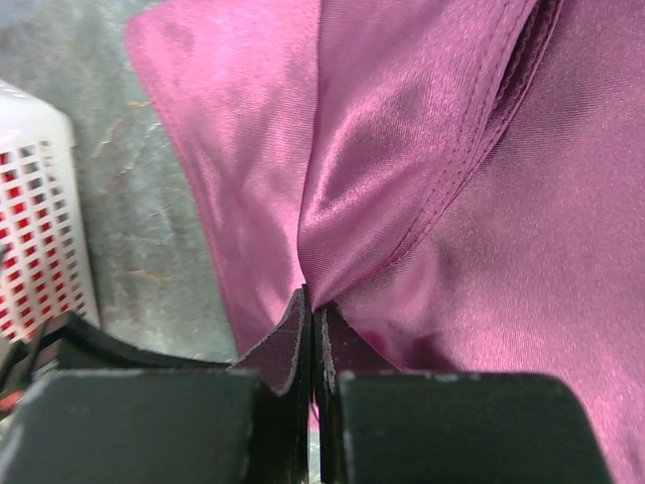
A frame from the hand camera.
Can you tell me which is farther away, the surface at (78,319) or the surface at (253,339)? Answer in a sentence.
The surface at (253,339) is the more distant one.

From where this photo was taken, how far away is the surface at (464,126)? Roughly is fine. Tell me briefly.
Somewhere near 0.13 meters.

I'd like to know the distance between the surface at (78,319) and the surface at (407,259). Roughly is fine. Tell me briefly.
Approximately 0.17 meters.

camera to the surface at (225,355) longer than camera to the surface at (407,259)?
yes

